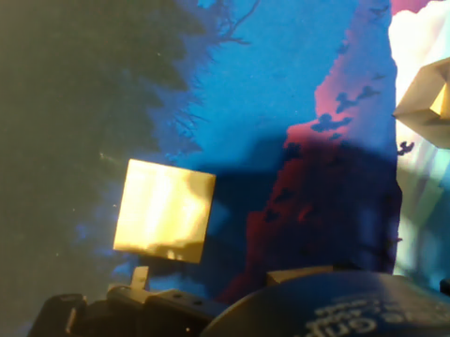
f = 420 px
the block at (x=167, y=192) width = 6 centimeters
